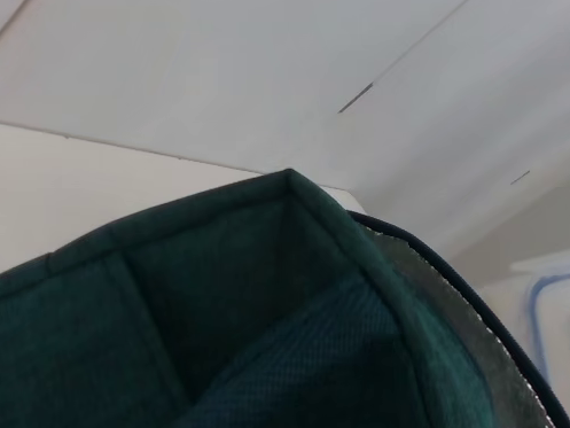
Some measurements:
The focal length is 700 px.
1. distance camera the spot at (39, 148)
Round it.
48 centimeters.
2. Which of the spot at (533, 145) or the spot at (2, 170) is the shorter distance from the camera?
The spot at (2, 170).
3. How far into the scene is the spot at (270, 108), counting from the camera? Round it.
61 centimeters.
